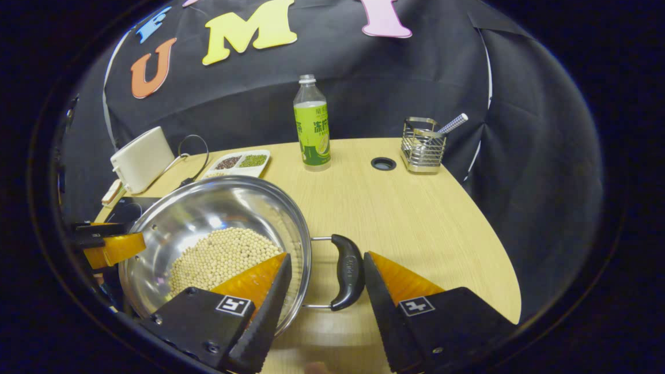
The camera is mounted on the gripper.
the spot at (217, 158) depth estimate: 47.0 cm
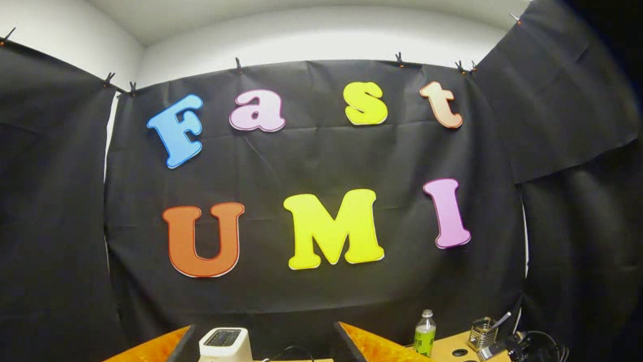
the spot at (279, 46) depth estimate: 168.4 cm
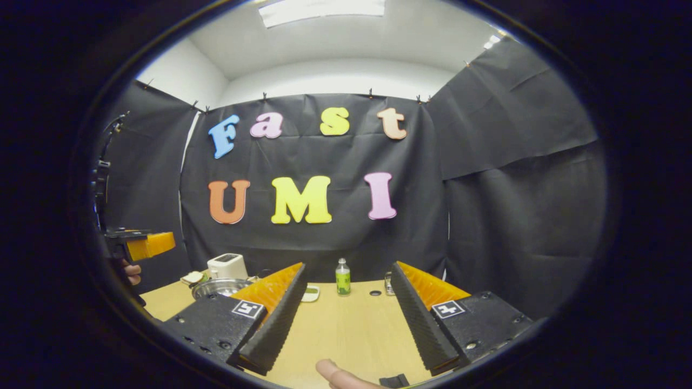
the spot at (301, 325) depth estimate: 42.9 cm
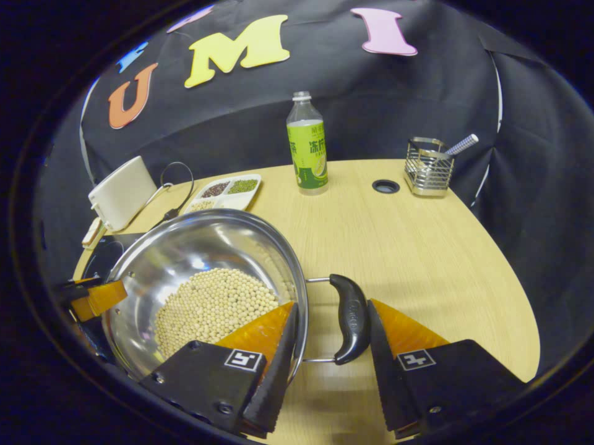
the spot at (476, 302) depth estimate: 13.7 cm
